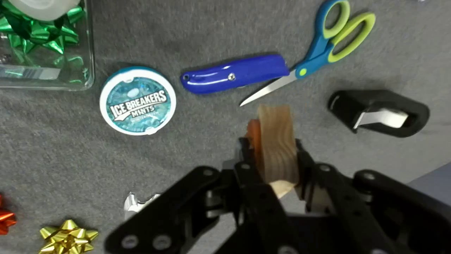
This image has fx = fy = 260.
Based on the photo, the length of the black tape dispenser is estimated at 15.1 cm.
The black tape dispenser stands 7.3 cm high.
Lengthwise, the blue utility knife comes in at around 13.2 cm.
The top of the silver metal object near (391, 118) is 6.9 cm above the table.
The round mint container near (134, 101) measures 7.7 cm across.
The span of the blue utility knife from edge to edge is 3.1 cm.
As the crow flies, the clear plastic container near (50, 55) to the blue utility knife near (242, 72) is 19.2 cm.
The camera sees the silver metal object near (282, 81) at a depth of 34.4 cm.
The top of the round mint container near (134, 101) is 1.7 cm above the table.
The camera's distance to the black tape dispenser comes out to 37.7 cm.
